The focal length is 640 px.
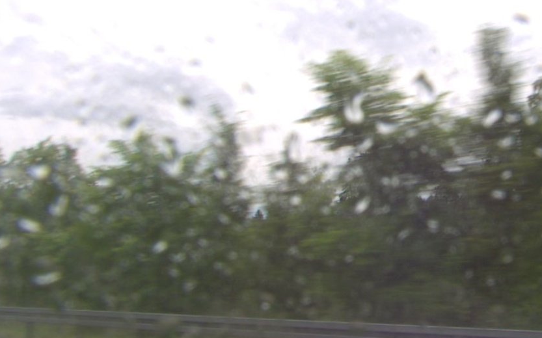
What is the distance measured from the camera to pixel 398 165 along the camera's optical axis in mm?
12217

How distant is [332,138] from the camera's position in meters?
13.1

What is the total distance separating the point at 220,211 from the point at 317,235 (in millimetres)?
4646

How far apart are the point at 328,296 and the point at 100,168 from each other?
8.07m

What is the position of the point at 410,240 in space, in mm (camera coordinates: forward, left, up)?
(12103, -2663, -1286)

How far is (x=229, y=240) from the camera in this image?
16488mm

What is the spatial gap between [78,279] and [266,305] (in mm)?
8040

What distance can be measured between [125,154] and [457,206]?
10028 mm

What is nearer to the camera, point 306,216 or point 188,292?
point 306,216

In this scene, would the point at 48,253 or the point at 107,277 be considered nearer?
the point at 107,277

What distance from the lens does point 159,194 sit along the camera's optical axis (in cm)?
1818

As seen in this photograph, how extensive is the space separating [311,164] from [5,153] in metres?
12.7

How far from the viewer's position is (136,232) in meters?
17.1

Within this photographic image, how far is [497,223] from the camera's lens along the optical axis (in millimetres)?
10671

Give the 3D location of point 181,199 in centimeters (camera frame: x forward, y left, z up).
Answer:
(1827, 233, -85)

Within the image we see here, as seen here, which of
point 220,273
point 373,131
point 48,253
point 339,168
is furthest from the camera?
point 48,253

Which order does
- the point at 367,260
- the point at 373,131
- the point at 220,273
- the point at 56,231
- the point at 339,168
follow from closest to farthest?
the point at 367,260 < the point at 373,131 < the point at 339,168 < the point at 220,273 < the point at 56,231

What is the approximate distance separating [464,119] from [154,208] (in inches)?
367

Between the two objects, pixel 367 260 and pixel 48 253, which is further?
pixel 48 253

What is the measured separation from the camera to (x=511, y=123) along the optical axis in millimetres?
11402

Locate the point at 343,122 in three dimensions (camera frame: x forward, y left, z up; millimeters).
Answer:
(12193, -1364, 841)

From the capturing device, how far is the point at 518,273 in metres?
11.1

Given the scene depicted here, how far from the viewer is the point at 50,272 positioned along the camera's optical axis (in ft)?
69.9
